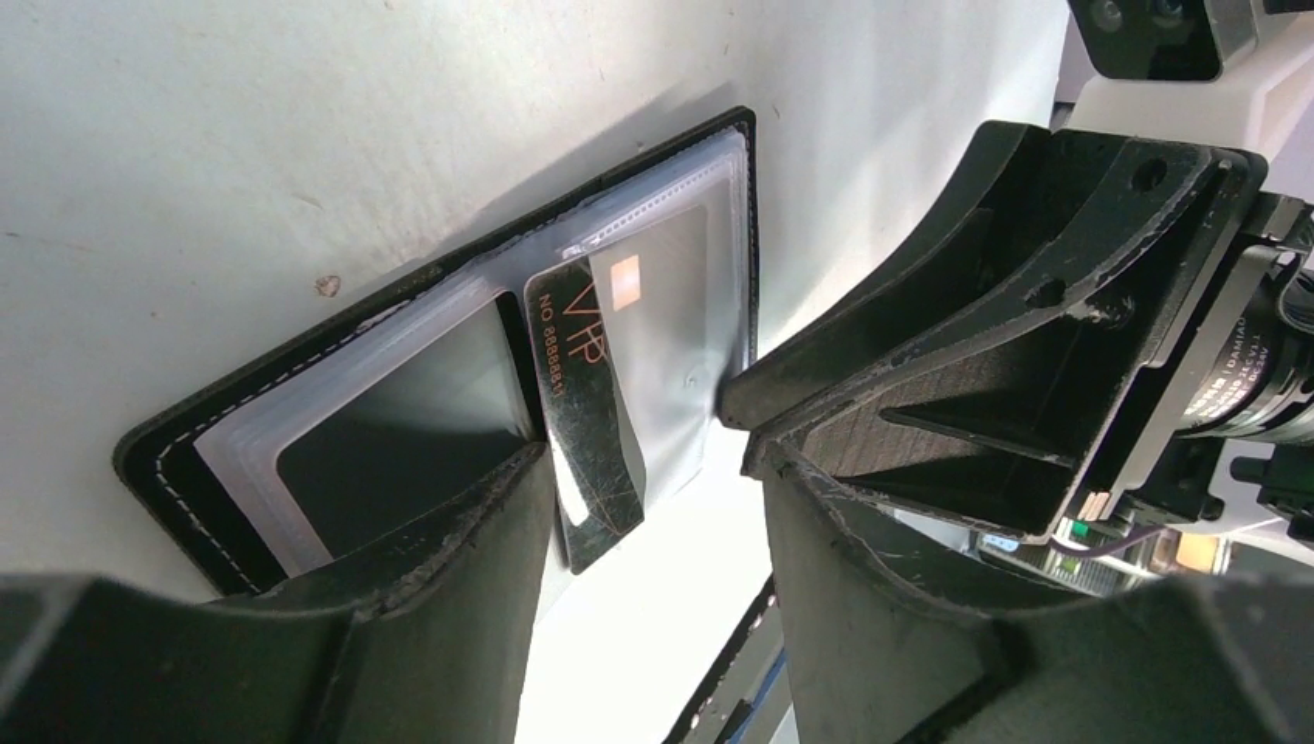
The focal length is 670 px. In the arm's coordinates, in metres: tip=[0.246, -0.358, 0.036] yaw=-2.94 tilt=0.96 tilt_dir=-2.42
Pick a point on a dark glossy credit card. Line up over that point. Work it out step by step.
Dark glossy credit card: pixel (586, 419)
Spot straight below the gripper: (597, 429)
Error right in the image ≈ -0.003 m
Error up in the image ≈ 0.005 m
Image right, in the arm's axes = (cos(yaw), sin(yaw)) = (cos(-2.94), sin(-2.94)) = (-0.980, -0.200)
Image up, in the arm's axes = (-sin(yaw), cos(yaw)) = (0.200, -0.980)
Move = error right × image right + error up × image up = -0.003 × (-0.980, -0.200) + 0.005 × (0.200, -0.980) = (0.004, -0.004) m
Target = tip + move = (0.246, -0.358) + (0.004, -0.004) = (0.250, -0.362) m
Length of the move = √(0.004² + (-0.004)²) = 0.006 m
Lined up already (within 0.02 m)? 0.006 < 0.02, so yes
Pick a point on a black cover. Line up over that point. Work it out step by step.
Black cover: pixel (169, 465)
Spot straight below the gripper: (597, 429)
Error right in the image ≈ -0.080 m
Error up in the image ≈ 0.029 m (measured parallel to the ground, though from here the point appears below the landing spot)
Image right, in the arm's axes = (cos(yaw), sin(yaw)) = (cos(-2.94), sin(-2.94)) = (-0.980, -0.200)
Image up, in the arm's axes = (-sin(yaw), cos(yaw)) = (0.200, -0.980)
Move = error right × image right + error up × image up = -0.080 × (-0.980, -0.200) + 0.029 × (0.200, -0.980) = (0.084, -0.012) m
Target = tip + move = (0.246, -0.358) + (0.084, -0.012) = (0.330, -0.370) m
Length of the move = √(0.084² + (-0.012)²) = 0.085 m
Lined up already (within 0.02 m)? 0.085 ≥ 0.02, so no
